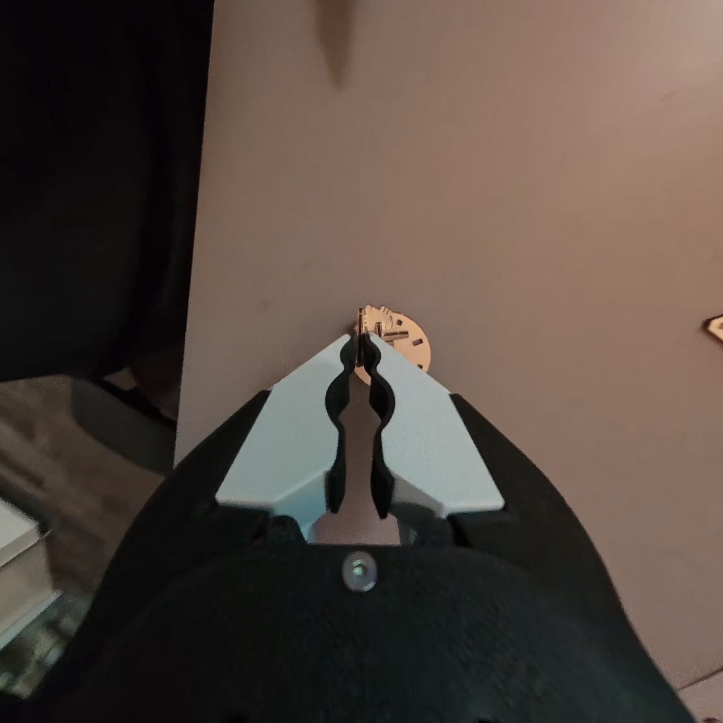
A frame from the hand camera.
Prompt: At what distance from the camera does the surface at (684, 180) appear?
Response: 125 millimetres.

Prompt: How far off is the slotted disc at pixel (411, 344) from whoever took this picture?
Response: 185 millimetres.

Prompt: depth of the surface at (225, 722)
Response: 37 millimetres.

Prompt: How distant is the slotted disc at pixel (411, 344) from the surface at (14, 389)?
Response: 2658 millimetres.

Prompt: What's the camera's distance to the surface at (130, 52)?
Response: 158 millimetres.

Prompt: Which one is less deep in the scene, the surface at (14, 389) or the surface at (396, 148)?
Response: The surface at (396, 148).

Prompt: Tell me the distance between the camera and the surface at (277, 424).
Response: 83 millimetres.

